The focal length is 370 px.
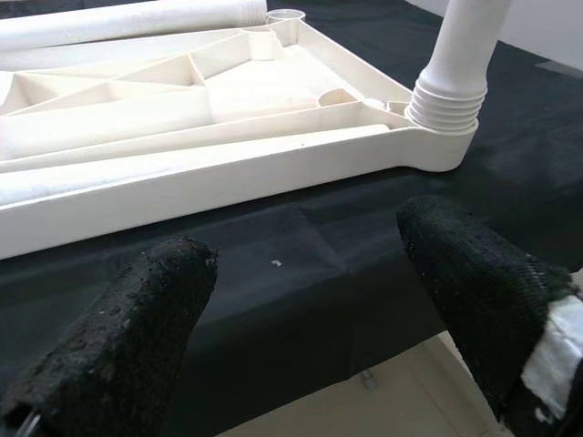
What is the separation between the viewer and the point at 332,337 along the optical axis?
0.208 metres

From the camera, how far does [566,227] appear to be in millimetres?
261

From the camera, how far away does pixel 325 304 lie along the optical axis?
0.628ft

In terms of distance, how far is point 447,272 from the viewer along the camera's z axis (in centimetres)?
7.8

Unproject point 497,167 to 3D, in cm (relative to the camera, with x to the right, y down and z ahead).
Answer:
(15.2, -3.8, 27.4)

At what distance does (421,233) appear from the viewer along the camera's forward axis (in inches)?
3.48

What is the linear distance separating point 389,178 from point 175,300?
0.210 meters

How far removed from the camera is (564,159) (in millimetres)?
283

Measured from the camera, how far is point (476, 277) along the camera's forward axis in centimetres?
6.9

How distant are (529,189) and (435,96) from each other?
0.093 metres

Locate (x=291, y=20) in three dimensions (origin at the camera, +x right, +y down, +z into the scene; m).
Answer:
(-0.003, -0.236, 0.440)

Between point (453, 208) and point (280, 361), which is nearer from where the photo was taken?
point (453, 208)

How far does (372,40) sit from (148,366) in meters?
0.532

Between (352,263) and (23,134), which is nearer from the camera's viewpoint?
(352,263)

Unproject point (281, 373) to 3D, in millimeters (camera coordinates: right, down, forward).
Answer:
(-7, 86, 205)

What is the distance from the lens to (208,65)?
0.379 meters

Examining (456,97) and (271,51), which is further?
(271,51)

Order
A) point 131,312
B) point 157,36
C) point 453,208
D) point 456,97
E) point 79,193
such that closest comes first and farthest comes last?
point 131,312 < point 453,208 < point 79,193 < point 456,97 < point 157,36

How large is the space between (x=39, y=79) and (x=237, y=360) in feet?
1.015

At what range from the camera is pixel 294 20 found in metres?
0.441

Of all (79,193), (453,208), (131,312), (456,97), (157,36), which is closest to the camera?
(131,312)

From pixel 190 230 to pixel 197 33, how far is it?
0.293 m

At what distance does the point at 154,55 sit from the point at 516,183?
14.55 inches
